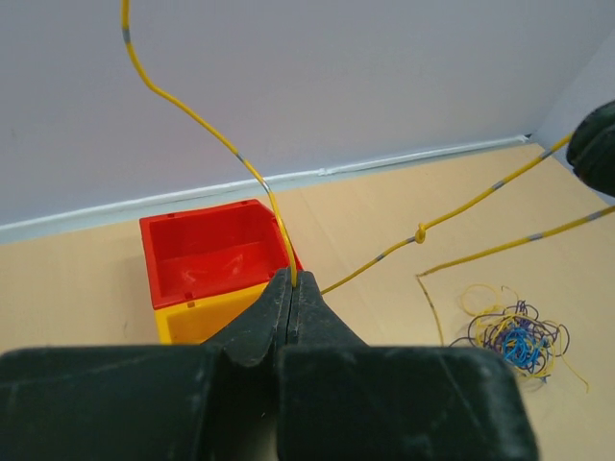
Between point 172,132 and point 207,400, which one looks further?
point 172,132

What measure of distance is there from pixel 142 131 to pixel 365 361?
51.0 cm

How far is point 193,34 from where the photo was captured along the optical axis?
0.41 m

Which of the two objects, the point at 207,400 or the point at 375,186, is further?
the point at 375,186

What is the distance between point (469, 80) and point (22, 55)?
0.63 m

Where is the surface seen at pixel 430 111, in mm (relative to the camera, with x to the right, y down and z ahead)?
(215, -223, 672)

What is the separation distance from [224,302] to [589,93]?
33.24 inches

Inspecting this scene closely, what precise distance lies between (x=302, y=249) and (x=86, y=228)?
0.29m

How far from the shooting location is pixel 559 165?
0.81 meters

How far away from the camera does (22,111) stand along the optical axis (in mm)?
397

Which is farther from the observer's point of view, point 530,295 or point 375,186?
point 375,186

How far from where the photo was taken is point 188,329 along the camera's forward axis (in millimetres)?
397

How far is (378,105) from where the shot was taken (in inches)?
23.87

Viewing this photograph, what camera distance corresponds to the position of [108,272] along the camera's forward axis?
46.4cm

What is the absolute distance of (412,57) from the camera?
1.839 feet

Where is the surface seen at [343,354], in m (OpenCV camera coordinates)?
(0.003, 0.011, 0.034)

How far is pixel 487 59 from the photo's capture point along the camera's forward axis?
2.063 ft

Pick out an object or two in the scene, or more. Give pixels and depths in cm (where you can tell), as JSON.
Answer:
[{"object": "red plastic bin", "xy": [207, 252], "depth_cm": 50.3}, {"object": "small knot", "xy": [419, 234]}]
